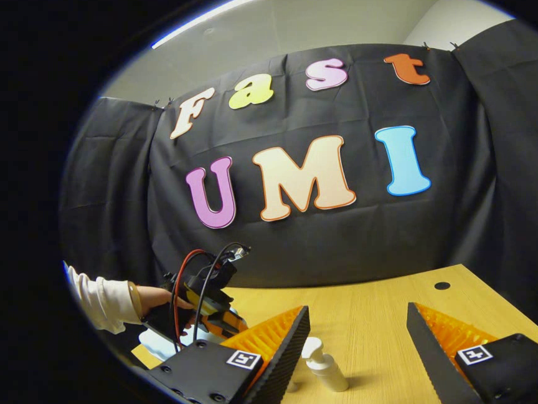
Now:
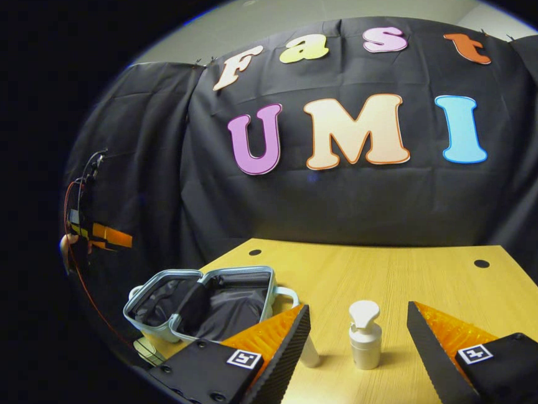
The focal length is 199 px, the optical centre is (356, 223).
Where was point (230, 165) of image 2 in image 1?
[192, 219]
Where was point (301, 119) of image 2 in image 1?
[252, 170]
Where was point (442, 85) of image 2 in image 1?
[381, 116]
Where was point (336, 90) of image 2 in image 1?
[281, 136]
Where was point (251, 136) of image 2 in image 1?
[207, 190]
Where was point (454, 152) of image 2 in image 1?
[397, 186]
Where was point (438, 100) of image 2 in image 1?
[377, 134]
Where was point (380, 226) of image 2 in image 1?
[338, 266]
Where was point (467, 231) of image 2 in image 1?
[423, 258]
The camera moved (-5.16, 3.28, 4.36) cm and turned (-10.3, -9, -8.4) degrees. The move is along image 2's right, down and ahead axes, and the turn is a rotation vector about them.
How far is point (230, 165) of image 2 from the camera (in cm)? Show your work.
Same point in image 1: (192, 219)
Lens distortion: too large to triangulate
Estimated depth ≈ 69.0 cm
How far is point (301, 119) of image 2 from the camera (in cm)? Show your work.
Same point in image 1: (252, 170)
Lens distortion: too large to triangulate
Estimated depth ≈ 60.8 cm
